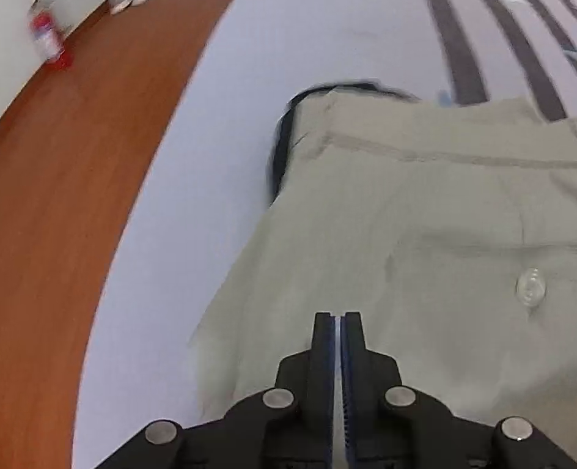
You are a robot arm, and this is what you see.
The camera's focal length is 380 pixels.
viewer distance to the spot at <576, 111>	31.9 cm
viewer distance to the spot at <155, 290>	26.2 cm
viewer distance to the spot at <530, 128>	20.2 cm
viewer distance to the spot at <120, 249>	28.5 cm
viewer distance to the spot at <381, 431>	6.8 cm
